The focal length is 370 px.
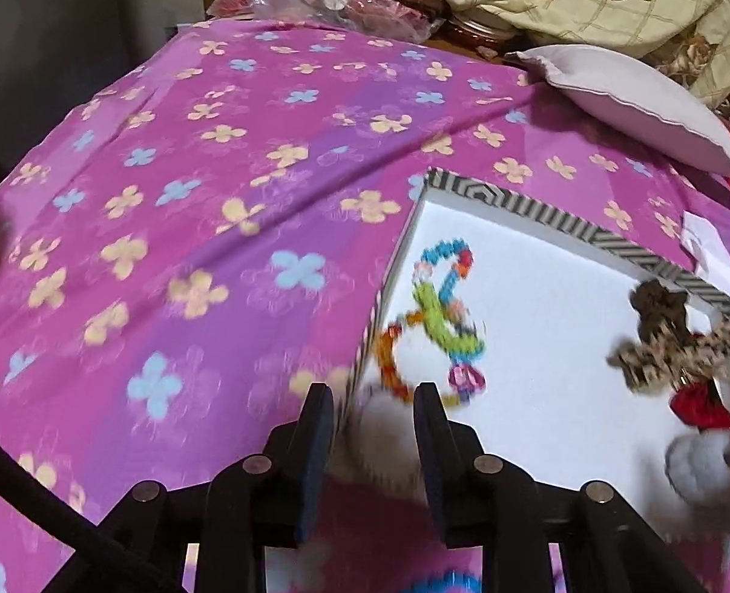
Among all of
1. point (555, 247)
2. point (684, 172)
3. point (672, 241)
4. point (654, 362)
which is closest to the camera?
point (654, 362)

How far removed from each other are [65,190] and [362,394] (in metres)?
0.382

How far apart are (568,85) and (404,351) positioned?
0.355 metres

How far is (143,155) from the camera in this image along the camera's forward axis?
12.91 inches

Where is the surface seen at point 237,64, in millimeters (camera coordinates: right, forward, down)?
(-184, 433, -330)

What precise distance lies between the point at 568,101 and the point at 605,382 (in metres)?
0.454

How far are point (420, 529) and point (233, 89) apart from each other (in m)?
0.496

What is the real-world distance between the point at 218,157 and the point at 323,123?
116 millimetres

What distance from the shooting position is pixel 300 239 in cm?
27.4

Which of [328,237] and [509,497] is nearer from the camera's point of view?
[509,497]

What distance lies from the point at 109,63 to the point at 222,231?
124.9 cm

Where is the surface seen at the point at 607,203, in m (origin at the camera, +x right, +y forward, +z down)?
(0.266, 0.338, -0.104)

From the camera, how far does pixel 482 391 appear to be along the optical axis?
0.709 feet

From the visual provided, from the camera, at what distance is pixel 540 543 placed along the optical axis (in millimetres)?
51

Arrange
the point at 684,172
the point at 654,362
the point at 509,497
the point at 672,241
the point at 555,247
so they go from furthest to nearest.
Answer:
the point at 684,172, the point at 672,241, the point at 555,247, the point at 654,362, the point at 509,497

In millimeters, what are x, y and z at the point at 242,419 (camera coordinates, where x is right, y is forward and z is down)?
(-71, 200, 71)

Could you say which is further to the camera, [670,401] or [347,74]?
[347,74]

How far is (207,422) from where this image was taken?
0.644 feet

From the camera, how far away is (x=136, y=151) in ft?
1.093

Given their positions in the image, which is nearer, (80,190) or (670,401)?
(670,401)

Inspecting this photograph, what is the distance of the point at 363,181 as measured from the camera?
1.024ft

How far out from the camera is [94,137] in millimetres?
348

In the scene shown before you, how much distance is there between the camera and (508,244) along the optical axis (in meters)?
0.283
